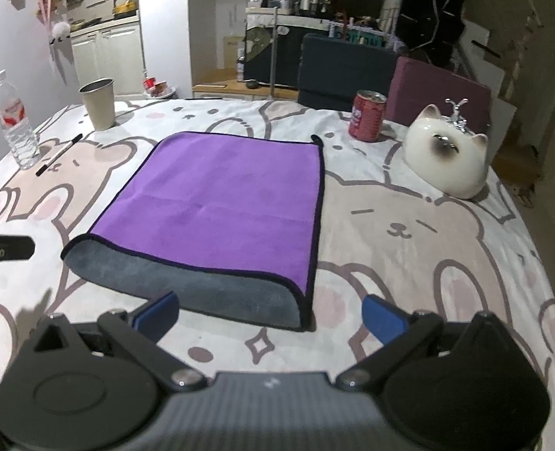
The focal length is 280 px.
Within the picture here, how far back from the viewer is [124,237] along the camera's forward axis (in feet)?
1.039

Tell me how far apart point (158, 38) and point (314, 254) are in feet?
7.381

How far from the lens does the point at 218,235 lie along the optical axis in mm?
332

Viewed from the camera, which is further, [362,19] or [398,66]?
[362,19]

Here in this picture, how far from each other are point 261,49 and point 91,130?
171.0 cm

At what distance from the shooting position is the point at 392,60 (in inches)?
36.19

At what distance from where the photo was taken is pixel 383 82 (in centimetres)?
99.8

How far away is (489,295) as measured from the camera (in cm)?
29.2

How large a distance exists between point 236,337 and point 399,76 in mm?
1730

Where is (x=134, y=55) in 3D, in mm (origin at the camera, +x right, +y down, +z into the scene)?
(-1186, -1430, 1845)

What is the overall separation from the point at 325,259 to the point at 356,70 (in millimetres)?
975

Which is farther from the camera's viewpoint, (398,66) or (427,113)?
(398,66)

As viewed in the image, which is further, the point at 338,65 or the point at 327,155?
the point at 338,65

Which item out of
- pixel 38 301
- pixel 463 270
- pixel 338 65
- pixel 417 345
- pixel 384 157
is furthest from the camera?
pixel 338 65

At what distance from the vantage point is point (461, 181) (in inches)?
15.79

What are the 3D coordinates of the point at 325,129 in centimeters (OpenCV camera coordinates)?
(9.6, -19.2, 54.1)

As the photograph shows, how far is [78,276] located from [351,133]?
1.703 feet

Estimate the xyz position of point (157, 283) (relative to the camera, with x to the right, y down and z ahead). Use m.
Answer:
(-0.123, 0.059, 0.268)

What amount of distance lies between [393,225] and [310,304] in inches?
6.84

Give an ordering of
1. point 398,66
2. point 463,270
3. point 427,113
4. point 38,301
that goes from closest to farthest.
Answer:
point 38,301 → point 463,270 → point 427,113 → point 398,66

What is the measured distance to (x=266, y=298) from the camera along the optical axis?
10.27 inches

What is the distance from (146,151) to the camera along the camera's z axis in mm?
458

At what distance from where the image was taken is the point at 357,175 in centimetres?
44.3
